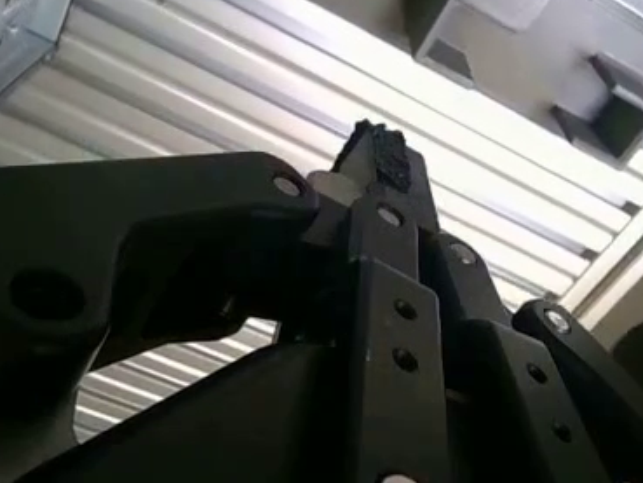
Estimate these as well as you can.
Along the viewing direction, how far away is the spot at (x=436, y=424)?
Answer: 3 inches
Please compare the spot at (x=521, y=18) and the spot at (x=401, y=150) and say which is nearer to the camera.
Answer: The spot at (x=401, y=150)
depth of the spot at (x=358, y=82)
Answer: 15 inches
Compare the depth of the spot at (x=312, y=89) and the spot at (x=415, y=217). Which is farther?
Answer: The spot at (x=312, y=89)
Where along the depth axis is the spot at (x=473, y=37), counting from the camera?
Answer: 14 inches
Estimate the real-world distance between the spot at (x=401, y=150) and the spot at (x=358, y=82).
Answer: 9 inches
